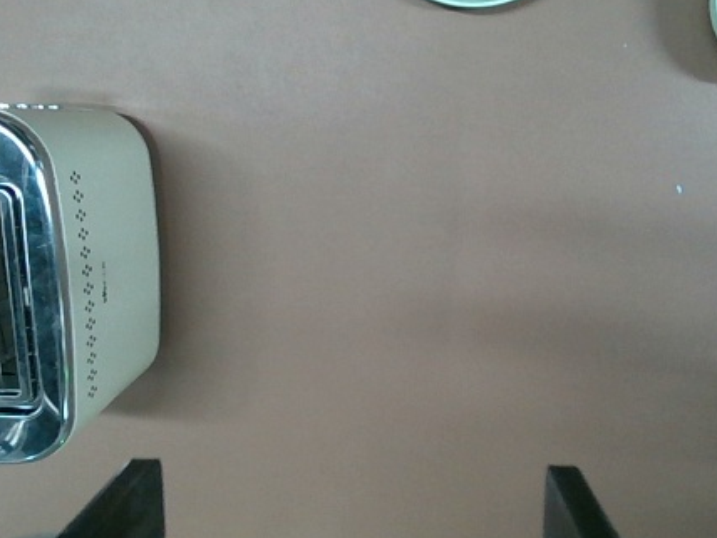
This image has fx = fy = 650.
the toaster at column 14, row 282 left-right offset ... left 25.0 centimeters
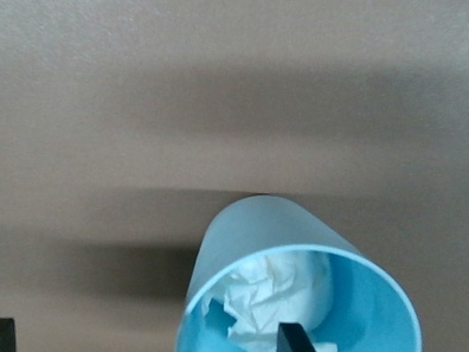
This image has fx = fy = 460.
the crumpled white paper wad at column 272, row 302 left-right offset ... right 5.0 centimeters
